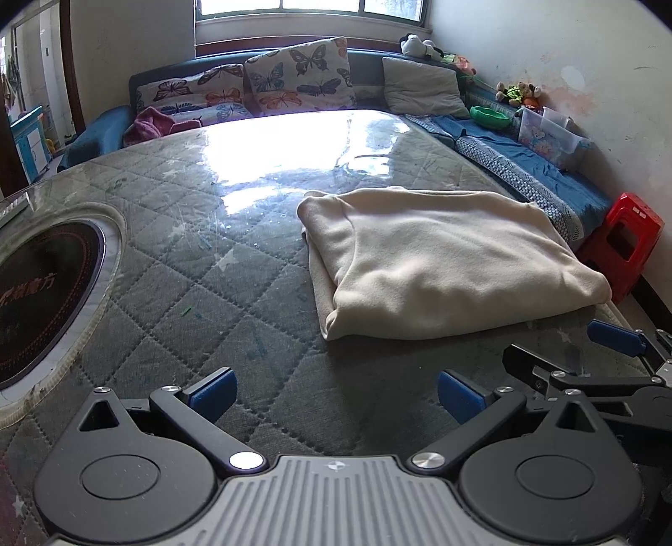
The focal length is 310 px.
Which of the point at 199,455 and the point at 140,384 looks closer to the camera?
the point at 199,455

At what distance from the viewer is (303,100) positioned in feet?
4.85

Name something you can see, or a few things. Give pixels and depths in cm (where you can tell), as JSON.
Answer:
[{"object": "red stool", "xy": [626, 244]}, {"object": "round dark inset", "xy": [38, 294]}, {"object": "cream garment", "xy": [441, 260], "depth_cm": 21.4}, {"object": "quilted grey table cover", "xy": [200, 268], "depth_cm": 22.4}]

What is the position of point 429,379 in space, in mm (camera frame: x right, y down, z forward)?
(54, 49, 176)

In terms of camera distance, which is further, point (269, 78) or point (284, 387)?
point (269, 78)

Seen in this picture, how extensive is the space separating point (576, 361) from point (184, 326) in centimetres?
28.7

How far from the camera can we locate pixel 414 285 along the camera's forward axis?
0.19 meters

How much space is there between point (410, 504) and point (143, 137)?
4.937 feet

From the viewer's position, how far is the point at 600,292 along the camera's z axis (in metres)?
0.20

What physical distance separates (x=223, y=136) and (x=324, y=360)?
1.370 feet

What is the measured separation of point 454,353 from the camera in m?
0.19

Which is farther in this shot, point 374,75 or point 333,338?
point 374,75

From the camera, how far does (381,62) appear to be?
1.58 m

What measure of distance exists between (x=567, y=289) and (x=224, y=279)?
0.27 m

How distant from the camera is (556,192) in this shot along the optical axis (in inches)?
43.78

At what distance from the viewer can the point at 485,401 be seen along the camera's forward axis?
94 mm

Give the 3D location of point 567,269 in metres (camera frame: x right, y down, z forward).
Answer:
(0.206, -0.024, 0.225)

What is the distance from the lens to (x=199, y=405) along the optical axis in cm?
9.9
